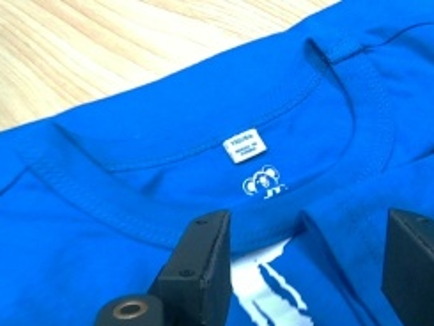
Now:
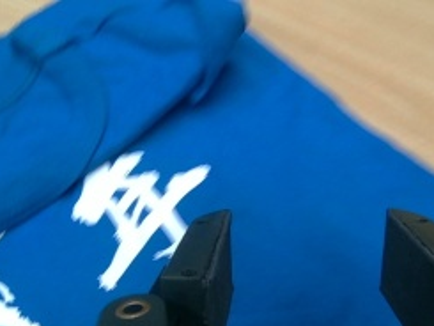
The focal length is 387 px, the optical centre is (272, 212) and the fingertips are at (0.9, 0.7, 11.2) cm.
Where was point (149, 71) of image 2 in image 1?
out of view
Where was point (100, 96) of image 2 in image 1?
[390, 108]
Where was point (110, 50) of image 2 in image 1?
[405, 62]
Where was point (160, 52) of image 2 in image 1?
out of view
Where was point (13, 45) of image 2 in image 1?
[308, 44]
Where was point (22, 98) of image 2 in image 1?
[308, 98]
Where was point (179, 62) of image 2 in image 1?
out of view
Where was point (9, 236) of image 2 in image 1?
[297, 240]
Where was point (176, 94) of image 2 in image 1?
out of view
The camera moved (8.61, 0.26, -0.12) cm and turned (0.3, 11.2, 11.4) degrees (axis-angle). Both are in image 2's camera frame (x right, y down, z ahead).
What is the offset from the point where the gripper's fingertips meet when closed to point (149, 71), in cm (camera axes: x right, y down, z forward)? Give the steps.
In image 1: out of view, so can't triangulate
Depth by eye ≈ 17.7 cm
Right of the camera = (x - centre x) · depth / focal length = (149 - 272) · 17.7 / 387 = -5.6 cm
Down from the camera = (y - centre y) · depth / focal length = (71 - 212) · 17.7 / 387 = -6.4 cm
Offset = (right, down, depth) - fingertips = (-5.6, -6.4, 17.7) - (0.9, 0.7, 11.2) = (-6.5, -7.1, 6.5) cm
Between the fingers? no
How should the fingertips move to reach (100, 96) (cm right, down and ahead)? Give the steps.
In image 1: (390, 108)
Lens distortion: small
With the camera's turn undone = (390, 108) rotated by (-0.3, -11.2, -11.4) degrees = (290, 100)
Shift in x = 290 - 100 = 190 px
Pixels from centre = 290 - 272 = 18 px
Depth = (focal length · move right - pixels from centre · move ahead) / shift = (387 · 8.61 - 18 · (-0.12)) / 190 = (3332.07 - (-2.16)) / 190 = 3334.23 / 190 = 17.5 cm
Right of the camera = (x - centre x) · depth / focal length = (100 - 272) · 17.5 / 387 = -7.8 cm
Down from the camera = (y - centre y) · depth / focal length = (96 - 212) · 17.5 / 387 = -5.2 cm
Offset = (right, down, depth) - fingertips = (-7.8, -5.2, 17.5) - (0.9, 0.7, 11.2) = (-8.7, -5.9, 6.3) cm
Between the fingers? no
